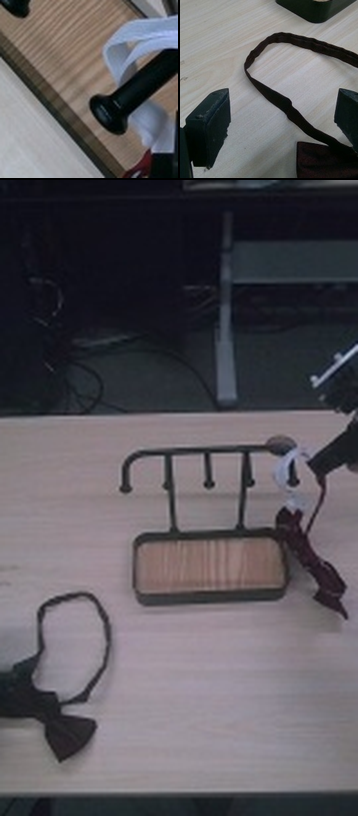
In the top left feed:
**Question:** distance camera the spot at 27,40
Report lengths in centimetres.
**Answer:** 32.7 cm

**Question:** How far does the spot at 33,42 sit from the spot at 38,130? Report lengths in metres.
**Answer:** 0.069 m

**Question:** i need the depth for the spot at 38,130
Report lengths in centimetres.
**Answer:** 31.9 cm

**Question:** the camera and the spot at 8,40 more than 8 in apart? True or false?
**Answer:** True

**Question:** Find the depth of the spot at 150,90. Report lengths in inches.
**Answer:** 3.6 in

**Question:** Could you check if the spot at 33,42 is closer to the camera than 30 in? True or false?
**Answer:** True

